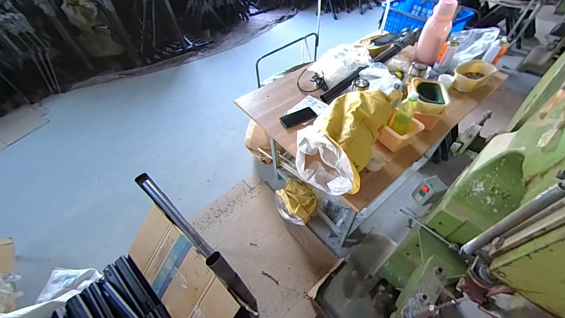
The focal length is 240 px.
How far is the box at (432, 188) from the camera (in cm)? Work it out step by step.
Edge pixels: (417, 203), (440, 180)
Real size across the view ≈ 9.8 cm
Size in the image = √((440 - 417)² + (203 - 180)²) = 33 px
Distance = focal length · real size / size in the image = 240 · 9.8 / 33 = 71.3 cm
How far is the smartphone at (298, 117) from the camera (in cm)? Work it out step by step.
Edge pixels: (281, 123), (314, 111)
Real size across the view ≈ 16.2 cm
Size in the image = √((314 - 281)² + (123 - 111)²) = 35 px
Distance = focal length · real size / size in the image = 240 · 16.2 / 35 = 111.1 cm
